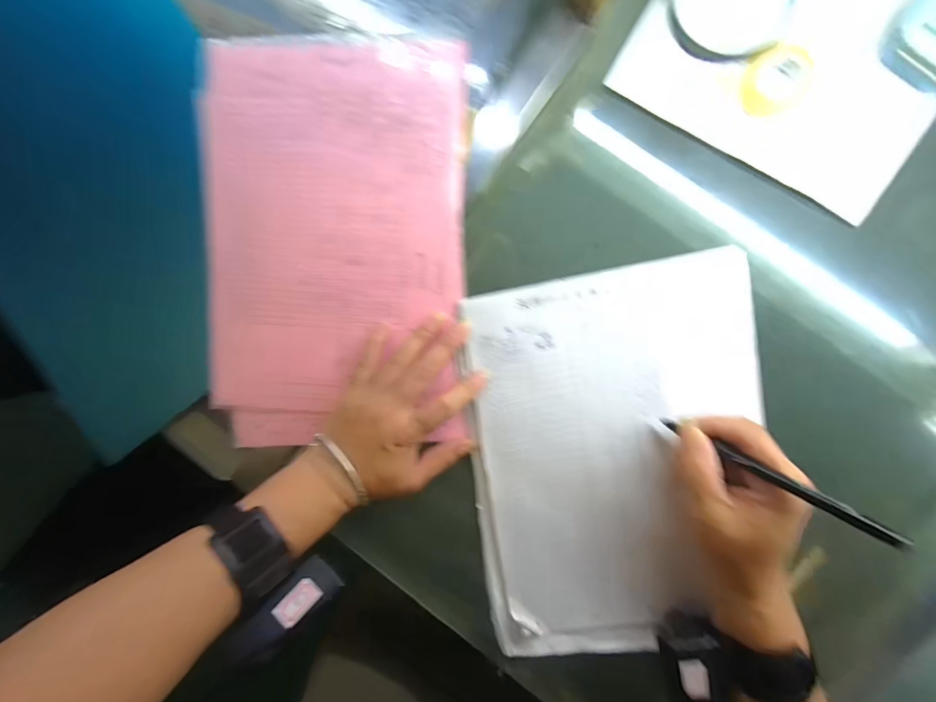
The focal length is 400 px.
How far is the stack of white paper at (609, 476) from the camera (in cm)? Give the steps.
Edges: (619, 266), (616, 652)
True size across the line of sight ≈ 30.7 cm
Size in the image = √((619 - 616)² + (652 - 266)²) = 386 px
Distance = focal length × true size / size in the image = 400 × 30.7 / 386 = 31.8 cm
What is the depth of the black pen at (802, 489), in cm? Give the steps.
Edges: (661, 419), (910, 548)
True size across the line of sight ≈ 17.5 cm
Size in the image = √((910 - 661)² + (548 - 419)²) = 280 px
Distance = focal length × true size / size in the image = 400 × 17.5 / 280 = 25.0 cm
